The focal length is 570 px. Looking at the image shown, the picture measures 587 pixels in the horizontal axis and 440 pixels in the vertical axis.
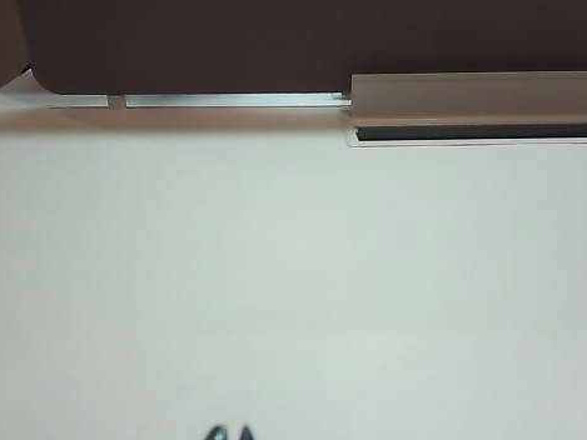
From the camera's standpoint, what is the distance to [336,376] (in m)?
0.328

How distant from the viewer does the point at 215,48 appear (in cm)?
74.4

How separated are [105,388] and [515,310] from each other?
26.4 centimetres

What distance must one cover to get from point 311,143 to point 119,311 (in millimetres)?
347

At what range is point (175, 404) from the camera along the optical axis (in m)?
0.309

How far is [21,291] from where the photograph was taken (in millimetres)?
402

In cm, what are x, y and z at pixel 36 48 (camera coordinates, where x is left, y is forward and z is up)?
(33.9, 75.2, 22.8)

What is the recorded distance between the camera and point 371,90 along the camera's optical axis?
0.735 meters

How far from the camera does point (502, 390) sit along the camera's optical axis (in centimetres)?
31.8

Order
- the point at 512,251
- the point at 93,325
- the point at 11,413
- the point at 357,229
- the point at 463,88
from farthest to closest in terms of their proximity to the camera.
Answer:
1. the point at 463,88
2. the point at 357,229
3. the point at 512,251
4. the point at 93,325
5. the point at 11,413

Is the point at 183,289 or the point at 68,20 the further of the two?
the point at 68,20

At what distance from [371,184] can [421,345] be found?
23.8cm

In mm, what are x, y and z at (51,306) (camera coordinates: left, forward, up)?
(165, 387, -59)

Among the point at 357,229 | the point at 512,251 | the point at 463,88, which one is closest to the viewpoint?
the point at 512,251

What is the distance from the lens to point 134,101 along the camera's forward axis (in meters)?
0.795

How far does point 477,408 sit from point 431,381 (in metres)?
0.028

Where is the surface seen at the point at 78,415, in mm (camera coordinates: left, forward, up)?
(115, 303, -105)

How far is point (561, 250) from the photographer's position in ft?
1.479

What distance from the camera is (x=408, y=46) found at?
738 millimetres

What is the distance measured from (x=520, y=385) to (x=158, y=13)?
0.614m

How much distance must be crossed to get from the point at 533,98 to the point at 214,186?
1.461ft

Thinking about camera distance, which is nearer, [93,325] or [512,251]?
[93,325]

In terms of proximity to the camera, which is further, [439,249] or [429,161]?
[429,161]
